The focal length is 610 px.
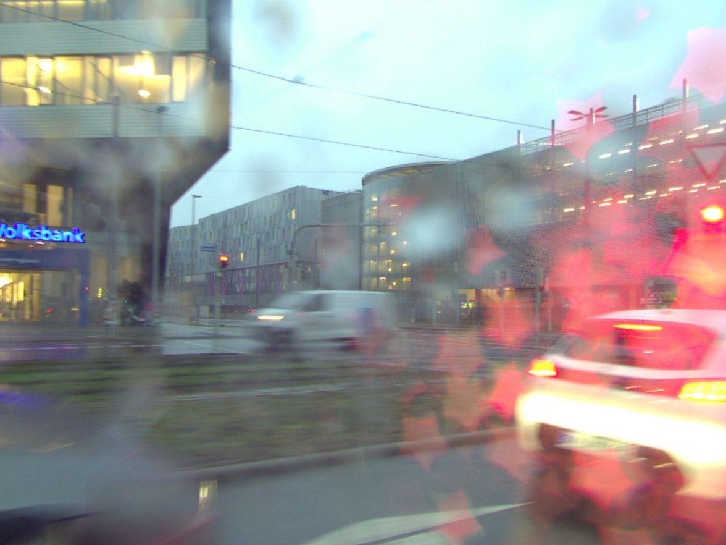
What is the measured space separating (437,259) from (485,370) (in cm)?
2607

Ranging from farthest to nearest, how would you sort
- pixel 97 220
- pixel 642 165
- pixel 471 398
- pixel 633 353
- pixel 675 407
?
pixel 97 220
pixel 642 165
pixel 471 398
pixel 633 353
pixel 675 407

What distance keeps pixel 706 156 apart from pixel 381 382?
7.56 metres

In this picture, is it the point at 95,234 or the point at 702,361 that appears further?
the point at 95,234

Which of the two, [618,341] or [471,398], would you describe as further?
[471,398]

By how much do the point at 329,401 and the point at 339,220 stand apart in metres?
24.5

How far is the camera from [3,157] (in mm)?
29876

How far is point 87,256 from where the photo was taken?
30.3m

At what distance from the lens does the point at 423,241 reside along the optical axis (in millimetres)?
37692

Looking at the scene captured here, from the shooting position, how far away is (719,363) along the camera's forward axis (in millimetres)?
4612

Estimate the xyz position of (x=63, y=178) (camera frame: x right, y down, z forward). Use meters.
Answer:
(-17.31, -5.25, 33.43)

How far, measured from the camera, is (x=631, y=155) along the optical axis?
1288 cm

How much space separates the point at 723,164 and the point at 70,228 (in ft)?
98.9

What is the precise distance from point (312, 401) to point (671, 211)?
848 cm

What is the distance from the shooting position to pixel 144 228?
113ft

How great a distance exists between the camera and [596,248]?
77.7 m

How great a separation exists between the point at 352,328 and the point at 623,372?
15.7 meters

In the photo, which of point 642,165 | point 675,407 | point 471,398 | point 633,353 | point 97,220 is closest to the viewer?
point 675,407

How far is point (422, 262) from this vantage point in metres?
37.6

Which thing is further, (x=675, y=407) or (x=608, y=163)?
(x=608, y=163)

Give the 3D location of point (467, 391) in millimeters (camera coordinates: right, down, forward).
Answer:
(1475, 1667, 9064)

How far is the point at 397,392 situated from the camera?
8.93 m

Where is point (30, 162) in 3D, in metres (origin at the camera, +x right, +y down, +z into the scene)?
(-18.00, -5.75, 31.06)
